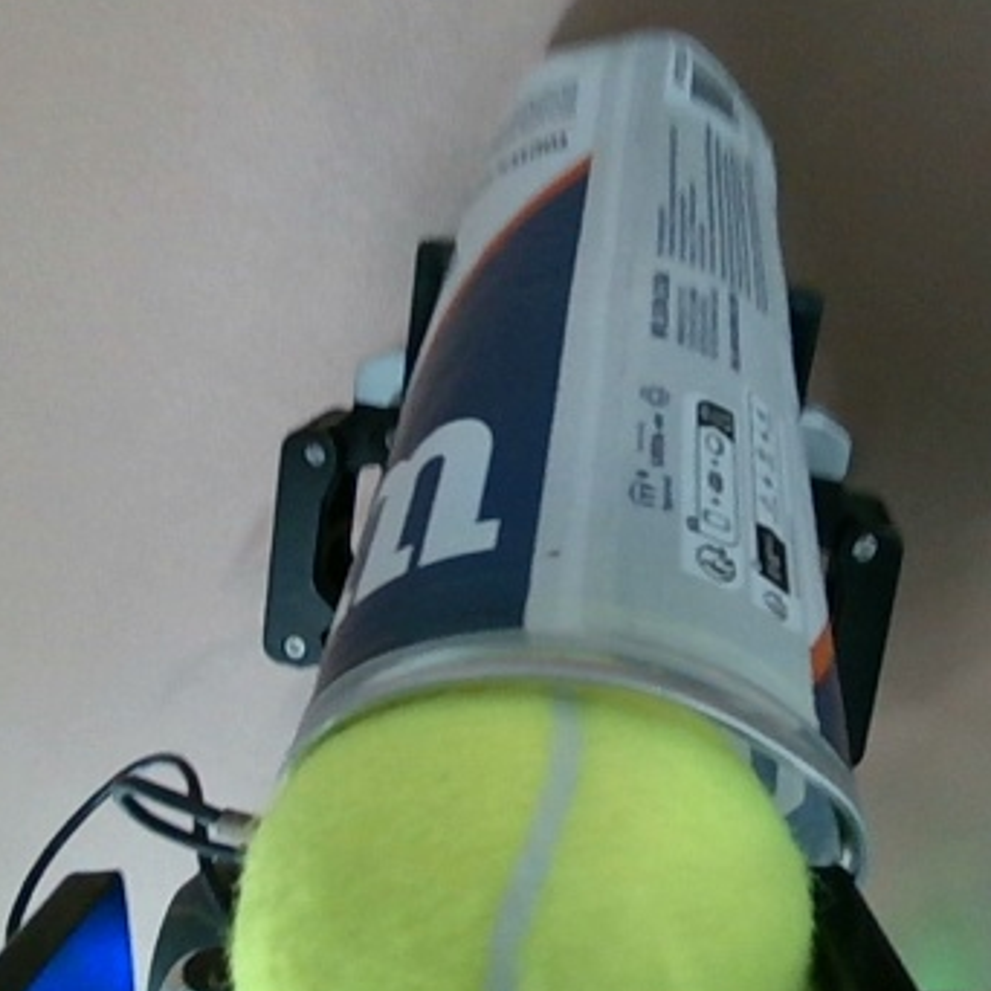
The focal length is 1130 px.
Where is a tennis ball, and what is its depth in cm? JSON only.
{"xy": [525, 908], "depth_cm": 11.5}
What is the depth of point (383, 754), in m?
0.13
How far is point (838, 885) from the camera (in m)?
0.14
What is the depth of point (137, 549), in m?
0.49
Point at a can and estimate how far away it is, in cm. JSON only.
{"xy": [592, 517], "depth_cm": 15.2}
